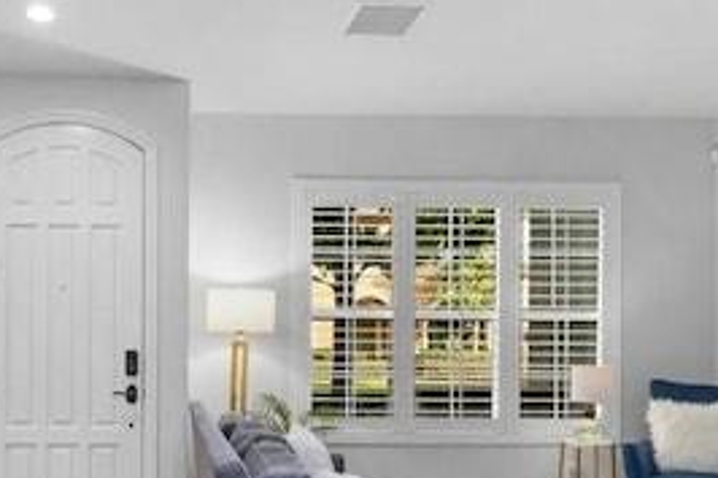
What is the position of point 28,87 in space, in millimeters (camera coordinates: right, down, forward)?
(-1876, -867, 4823)

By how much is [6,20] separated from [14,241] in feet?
4.25

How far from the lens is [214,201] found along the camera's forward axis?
18.5 feet

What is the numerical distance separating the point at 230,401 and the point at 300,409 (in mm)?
544

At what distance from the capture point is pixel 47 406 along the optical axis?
462 centimetres

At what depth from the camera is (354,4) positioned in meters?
4.09

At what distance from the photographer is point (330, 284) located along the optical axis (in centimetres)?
575

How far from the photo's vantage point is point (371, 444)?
222 inches

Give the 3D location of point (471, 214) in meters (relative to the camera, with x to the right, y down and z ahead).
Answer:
(0.69, -0.13, 6.02)

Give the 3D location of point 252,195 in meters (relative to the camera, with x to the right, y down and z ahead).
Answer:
(-0.70, -0.27, 5.69)

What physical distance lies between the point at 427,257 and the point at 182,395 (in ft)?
6.45

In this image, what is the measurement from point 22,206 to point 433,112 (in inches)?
106

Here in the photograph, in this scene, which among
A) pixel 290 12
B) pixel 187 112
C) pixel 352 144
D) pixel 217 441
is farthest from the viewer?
pixel 352 144

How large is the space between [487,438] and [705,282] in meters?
1.75

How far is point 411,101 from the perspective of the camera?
5.67 meters

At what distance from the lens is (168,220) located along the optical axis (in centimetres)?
487

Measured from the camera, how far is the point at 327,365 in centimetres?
569

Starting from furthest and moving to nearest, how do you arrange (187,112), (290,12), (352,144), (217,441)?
(352,144), (187,112), (290,12), (217,441)

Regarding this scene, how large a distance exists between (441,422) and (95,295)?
243cm

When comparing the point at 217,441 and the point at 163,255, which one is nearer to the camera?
the point at 217,441

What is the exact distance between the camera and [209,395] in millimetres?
5440

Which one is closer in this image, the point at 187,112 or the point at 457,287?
the point at 187,112
